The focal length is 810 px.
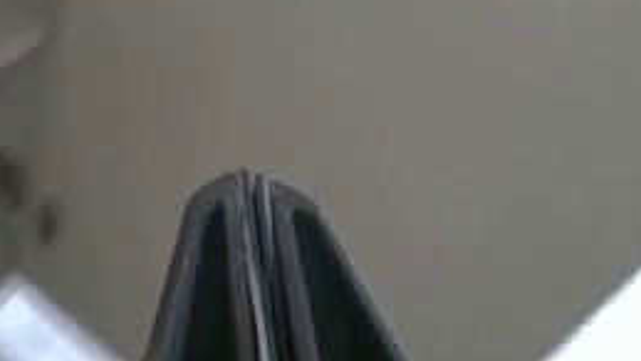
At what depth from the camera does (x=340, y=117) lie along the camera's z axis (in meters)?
0.529

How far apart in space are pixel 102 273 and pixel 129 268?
33 millimetres

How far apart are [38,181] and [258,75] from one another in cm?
24.0

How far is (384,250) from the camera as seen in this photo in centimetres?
55.4

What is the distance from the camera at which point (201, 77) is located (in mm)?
560

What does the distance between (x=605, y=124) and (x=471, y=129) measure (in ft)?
0.237

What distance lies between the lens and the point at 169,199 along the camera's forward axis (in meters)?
0.626

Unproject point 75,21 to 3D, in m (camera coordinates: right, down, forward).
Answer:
(-0.174, -0.114, 0.564)

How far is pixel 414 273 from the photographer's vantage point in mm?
558

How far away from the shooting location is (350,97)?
520mm

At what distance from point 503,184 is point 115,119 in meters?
0.285

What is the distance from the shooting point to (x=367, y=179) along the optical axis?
21.31 inches

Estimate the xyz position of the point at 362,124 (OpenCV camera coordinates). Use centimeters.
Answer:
(2.5, -3.5, 52.5)

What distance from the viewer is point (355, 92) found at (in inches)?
20.31

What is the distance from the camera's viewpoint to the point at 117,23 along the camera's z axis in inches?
21.85

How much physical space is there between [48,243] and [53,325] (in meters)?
0.178

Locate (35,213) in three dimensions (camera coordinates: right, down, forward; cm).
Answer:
(-25.1, 2.9, 68.7)

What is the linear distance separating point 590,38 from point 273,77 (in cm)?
19.4
